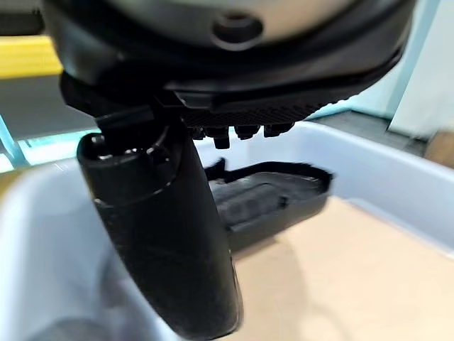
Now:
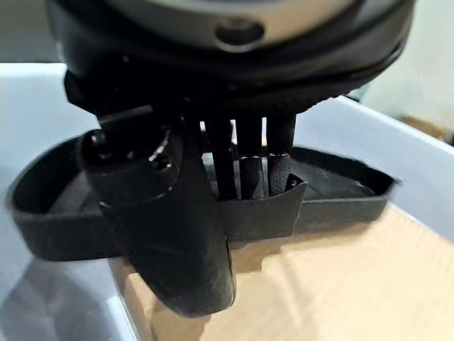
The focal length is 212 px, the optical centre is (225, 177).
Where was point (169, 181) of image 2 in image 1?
on the gripper
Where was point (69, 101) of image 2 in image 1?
on the gripper
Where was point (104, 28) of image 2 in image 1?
on the gripper
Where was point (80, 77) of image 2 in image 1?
on the gripper
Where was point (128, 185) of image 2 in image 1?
on the gripper
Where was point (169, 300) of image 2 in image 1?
on the gripper
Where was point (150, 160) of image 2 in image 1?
on the gripper
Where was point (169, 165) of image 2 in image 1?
on the gripper
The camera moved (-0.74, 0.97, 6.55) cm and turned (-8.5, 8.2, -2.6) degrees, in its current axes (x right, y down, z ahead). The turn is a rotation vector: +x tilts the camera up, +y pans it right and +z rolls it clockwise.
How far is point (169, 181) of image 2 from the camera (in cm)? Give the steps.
In image 1: it moves with the camera, so can't triangulate
Estimated depth ≈ 5.0 cm
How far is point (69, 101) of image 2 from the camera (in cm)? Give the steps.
In image 1: it moves with the camera, so can't triangulate
Estimated depth ≈ 5.2 cm
